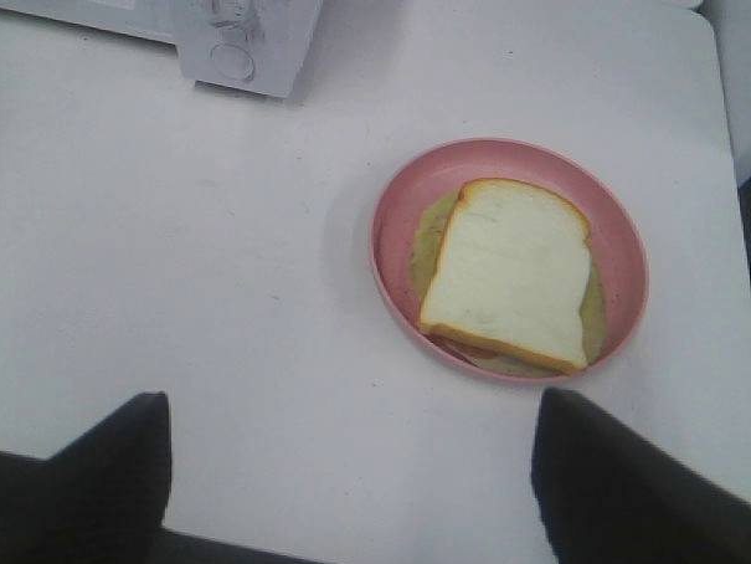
Prompt: To grab the round button, do I steer left or right?
Response: Left.

Prompt: What's the end-effector-frame vertical offset between the gripper's line and the round button, in cm?
Response: Up by 5.3 cm.

Prompt: Should the end effector go left or right so it's aligned with the shallow round pink plate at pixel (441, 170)?
Response: Right.

Prompt: How far should the end effector advance along its axis to be level with the shallow round pink plate, in cm?
Response: 40.3 cm.

